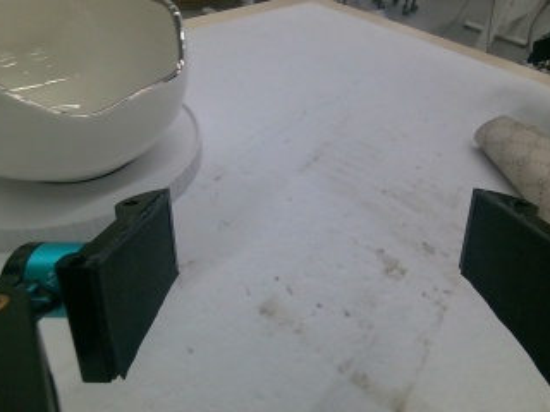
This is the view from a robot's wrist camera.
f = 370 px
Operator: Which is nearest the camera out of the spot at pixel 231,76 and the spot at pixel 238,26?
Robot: The spot at pixel 231,76
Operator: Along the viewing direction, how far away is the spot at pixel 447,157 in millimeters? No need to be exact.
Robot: 299 mm
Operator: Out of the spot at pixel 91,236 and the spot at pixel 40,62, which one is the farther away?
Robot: The spot at pixel 40,62
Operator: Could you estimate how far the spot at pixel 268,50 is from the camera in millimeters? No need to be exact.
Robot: 413 mm
